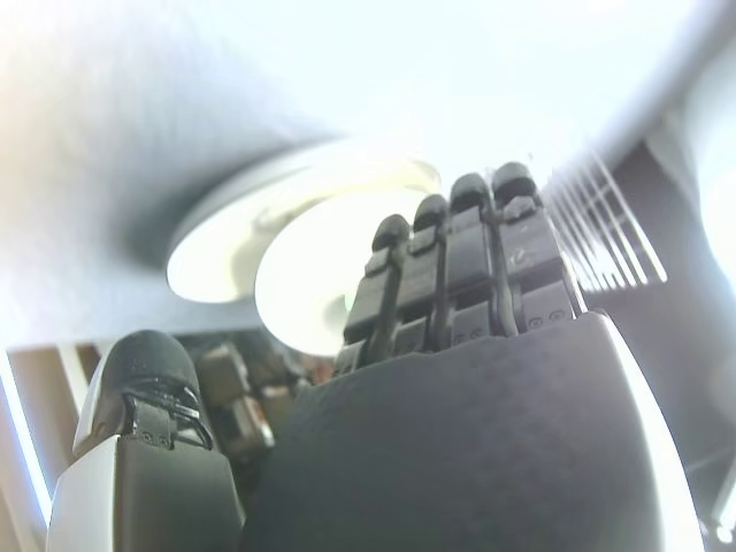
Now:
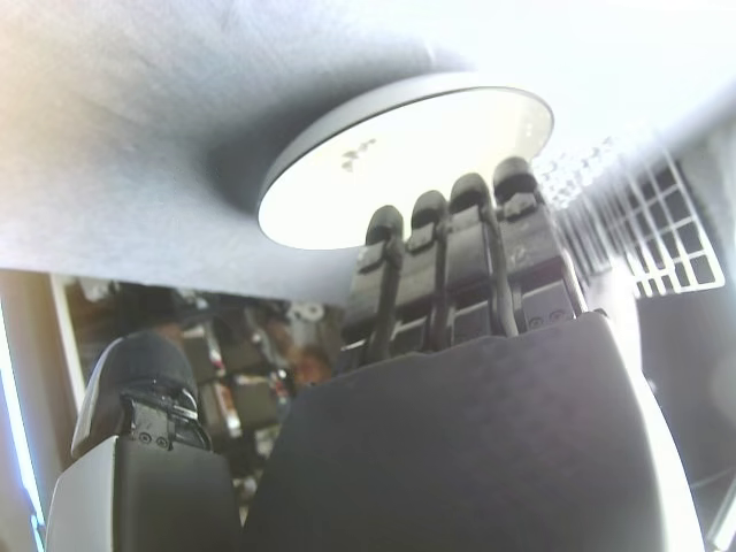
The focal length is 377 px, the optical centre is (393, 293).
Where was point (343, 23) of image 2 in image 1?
[186, 133]
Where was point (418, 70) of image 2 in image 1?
[283, 147]
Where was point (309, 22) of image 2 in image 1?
[153, 141]
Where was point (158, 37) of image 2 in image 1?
[20, 184]
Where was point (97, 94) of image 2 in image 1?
out of view
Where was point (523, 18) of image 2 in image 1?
[371, 85]
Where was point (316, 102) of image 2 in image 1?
[199, 189]
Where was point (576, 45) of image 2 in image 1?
[445, 88]
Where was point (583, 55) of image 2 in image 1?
[458, 93]
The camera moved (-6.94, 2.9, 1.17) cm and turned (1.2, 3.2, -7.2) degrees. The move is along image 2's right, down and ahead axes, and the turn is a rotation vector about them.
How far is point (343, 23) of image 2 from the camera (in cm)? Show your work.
Same point in image 1: (186, 133)
Lens distortion: small
Corrected for the turn = (186, 133) rotated by (-1.2, -3.2, 7.2) degrees = (182, 111)
Parallax in x = 182 - 343 = -161 px
Pixels from centre = 182 - 393 = -211 px
Depth = (focal length * move right - pixels from centre * move ahead) / parallax = (377 * (-6.94) - (-211) * 1.17) / (-161) = (-2616.38 - (-246.87)) / (-161) = -2369.51 / (-161) = 14.7 cm
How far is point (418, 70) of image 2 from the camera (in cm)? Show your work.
Same point in image 1: (283, 147)
Lens distortion: small
Corrected for the turn = (283, 147) rotated by (-1.2, -3.2, 7.2) degrees = (280, 140)
Parallax in x = 280 - 418 = -138 px
Pixels from centre = 280 - 393 = -113 px
Depth = (focal length * move right - pixels from centre * move ahead) / parallax = (377 * (-6.94) - (-113) * 1.17) / (-138) = (-2616.38 - (-132.21)) / (-138) = -2484.17 / (-138) = 18.0 cm
